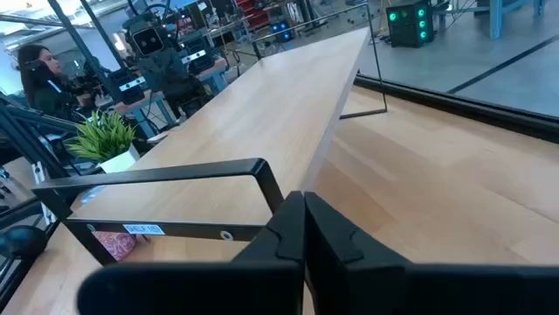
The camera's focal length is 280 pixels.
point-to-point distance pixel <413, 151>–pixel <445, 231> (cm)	14
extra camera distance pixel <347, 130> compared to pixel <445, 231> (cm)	23
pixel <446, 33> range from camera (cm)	327
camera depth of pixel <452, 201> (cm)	29
